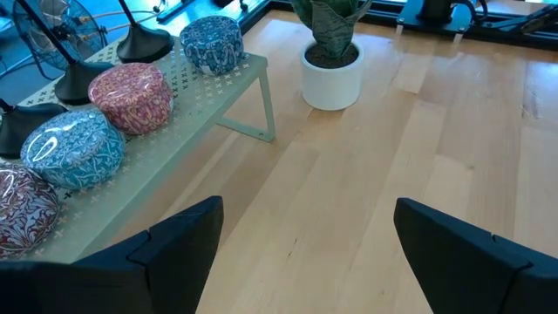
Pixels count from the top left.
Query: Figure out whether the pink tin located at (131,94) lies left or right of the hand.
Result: left
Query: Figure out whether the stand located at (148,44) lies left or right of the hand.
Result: left
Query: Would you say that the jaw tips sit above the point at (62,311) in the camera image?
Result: yes
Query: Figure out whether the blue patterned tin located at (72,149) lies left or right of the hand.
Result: left
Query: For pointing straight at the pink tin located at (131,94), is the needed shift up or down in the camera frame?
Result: up
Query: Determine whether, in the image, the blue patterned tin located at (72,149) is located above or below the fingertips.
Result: above
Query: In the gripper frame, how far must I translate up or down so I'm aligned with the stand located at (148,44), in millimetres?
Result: 71 up
